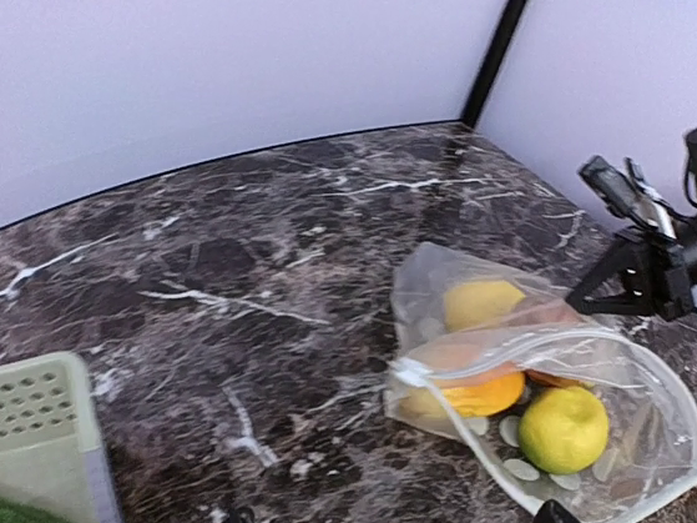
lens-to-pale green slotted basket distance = 0.214 meters.
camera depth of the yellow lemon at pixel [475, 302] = 0.366 meters.
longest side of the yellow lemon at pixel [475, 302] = 0.074 meters.
